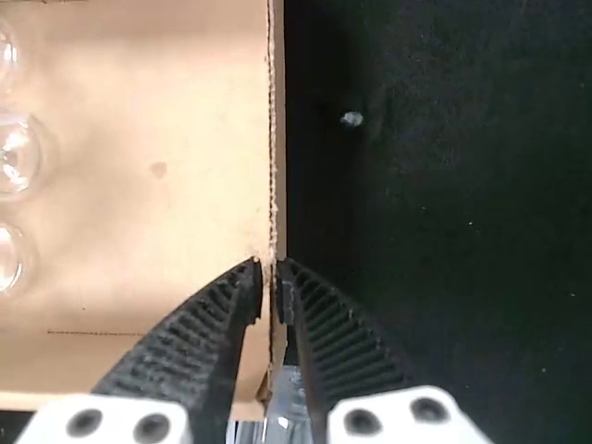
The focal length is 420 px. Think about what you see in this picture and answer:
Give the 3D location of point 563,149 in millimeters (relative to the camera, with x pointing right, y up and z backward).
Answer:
(99, 24, -154)

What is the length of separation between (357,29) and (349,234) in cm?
7.8

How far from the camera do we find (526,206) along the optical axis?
15.5cm

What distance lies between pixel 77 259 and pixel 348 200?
0.367 ft

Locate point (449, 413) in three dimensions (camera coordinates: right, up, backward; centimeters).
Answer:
(2.9, -3.6, -7.7)

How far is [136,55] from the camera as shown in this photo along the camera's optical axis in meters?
0.163

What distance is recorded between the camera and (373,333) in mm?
101

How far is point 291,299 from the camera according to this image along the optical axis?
117mm

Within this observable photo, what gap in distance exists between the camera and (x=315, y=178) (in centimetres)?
16.2

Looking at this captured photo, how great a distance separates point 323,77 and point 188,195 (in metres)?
0.069

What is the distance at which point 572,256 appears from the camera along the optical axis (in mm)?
155

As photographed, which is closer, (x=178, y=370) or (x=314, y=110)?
(x=178, y=370)

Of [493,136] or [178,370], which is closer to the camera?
[178,370]

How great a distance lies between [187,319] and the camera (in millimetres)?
104

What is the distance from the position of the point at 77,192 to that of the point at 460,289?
0.506ft

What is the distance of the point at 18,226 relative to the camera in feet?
0.565

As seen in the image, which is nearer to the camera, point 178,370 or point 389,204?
point 178,370

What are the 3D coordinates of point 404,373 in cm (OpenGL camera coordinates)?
(2.4, -3.3, -9.0)

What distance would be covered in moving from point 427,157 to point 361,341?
0.283 ft

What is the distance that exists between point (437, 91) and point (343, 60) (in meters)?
0.037

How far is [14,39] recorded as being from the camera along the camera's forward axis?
169 millimetres
